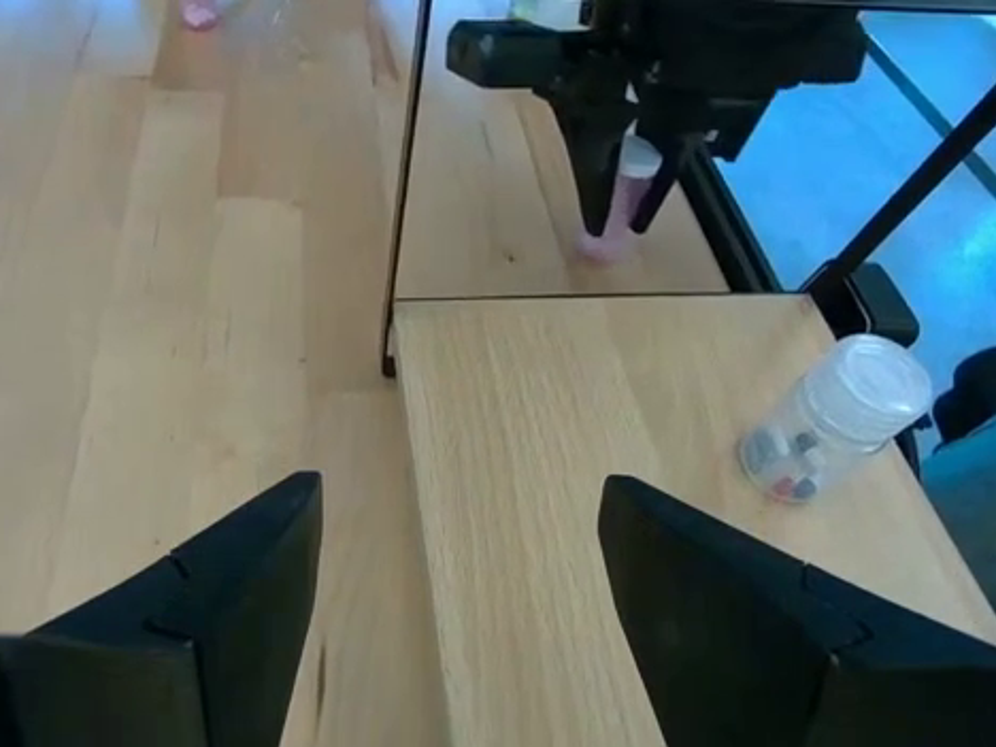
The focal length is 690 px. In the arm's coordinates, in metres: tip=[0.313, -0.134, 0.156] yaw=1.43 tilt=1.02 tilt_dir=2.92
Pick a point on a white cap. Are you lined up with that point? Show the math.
White cap: pixel (867, 384)
Where the gripper would land, going straight down: (371, 734)
Offset right in the picture ≈ 0.143 m
Offset up in the picture ≈ 0.082 m
Picture right, in the arm's axes = (cos(yaw), sin(yaw)) = (cos(1.43), sin(1.43)) = (0.140, 0.990)
Picture up, in the arm's axes = (-sin(yaw), cos(yaw)) = (-0.990, 0.140)
Move = offset right * picture right + offset up * picture up = 0.143 * (0.140, 0.990) + 0.082 * (-0.990, 0.140) = (-0.061, 0.153) m
Goal = tip + move = (0.313, -0.134) + (-0.061, 0.153) = (0.252, 0.019) m
Length of the move = sqrt((-0.061)^2 + 0.153^2) = 0.165 m
Lined up (within 0.02 m)? 0.165 >= 0.02, so no
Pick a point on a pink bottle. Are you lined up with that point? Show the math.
Pink bottle: pixel (601, 247)
Where the gripper would land, going straight down: (371, 734)
Offset right in the picture ≈ 0.121 m
Offset up in the picture ≈ 0.253 m
Picture right, in the arm's axes = (cos(yaw), sin(yaw)) = (cos(1.43), sin(1.43)) = (0.140, 0.990)
Picture up, in the arm's axes = (-sin(yaw), cos(yaw)) = (-0.990, 0.140)
Move = offset right * picture right + offset up * picture up = 0.121 * (0.140, 0.990) + 0.253 * (-0.990, 0.140) = (-0.234, 0.155) m
Goal = tip + move = (0.313, -0.134) + (-0.234, 0.155) = (0.079, 0.021) m
Length of the move = sqrt((-0.234)^2 + 0.155^2) = 0.281 m
Lined up (within 0.02 m)? 0.281 >= 0.02, so no
